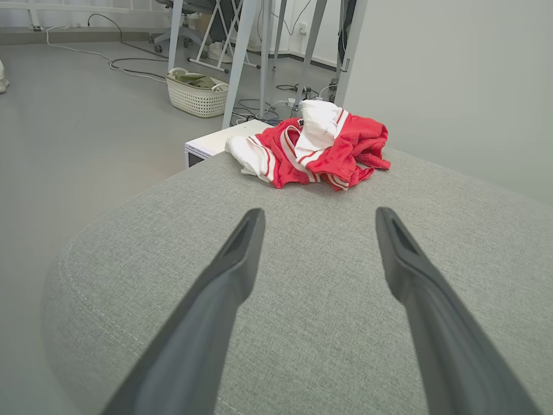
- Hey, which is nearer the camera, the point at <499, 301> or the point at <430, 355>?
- The point at <430, 355>, it seems.
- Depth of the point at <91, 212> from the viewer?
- Roughly 0.839 m.
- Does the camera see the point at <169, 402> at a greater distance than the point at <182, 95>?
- no
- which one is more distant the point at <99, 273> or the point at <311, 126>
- The point at <311, 126> is more distant.
